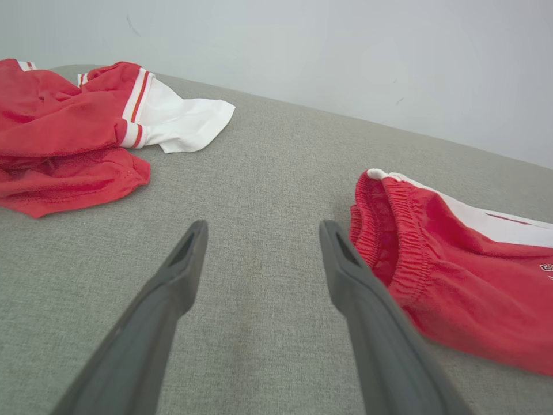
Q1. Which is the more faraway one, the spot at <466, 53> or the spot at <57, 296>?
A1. The spot at <466, 53>

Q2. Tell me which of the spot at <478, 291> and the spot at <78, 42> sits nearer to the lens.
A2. The spot at <478, 291>

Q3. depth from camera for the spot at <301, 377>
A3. About 16.7 cm

